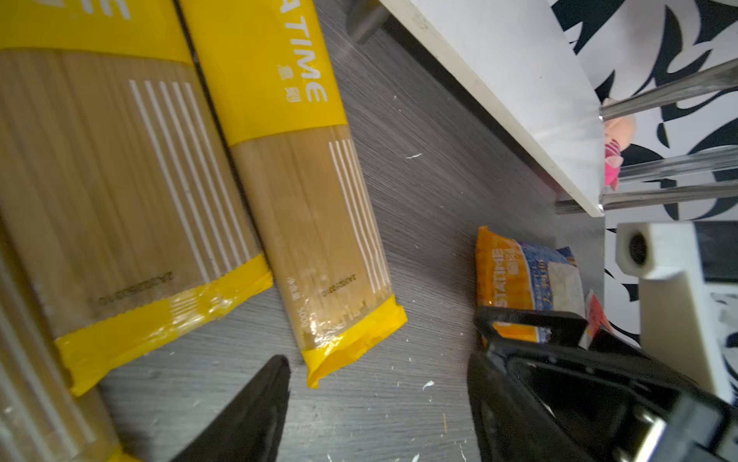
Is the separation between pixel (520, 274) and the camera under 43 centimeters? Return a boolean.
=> true
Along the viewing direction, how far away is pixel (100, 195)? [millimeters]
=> 117 millimeters
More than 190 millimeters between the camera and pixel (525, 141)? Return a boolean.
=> true
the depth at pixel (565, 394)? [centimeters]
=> 14 centimeters
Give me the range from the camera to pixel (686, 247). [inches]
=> 5 inches
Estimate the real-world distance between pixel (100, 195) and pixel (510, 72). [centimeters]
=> 33 centimeters
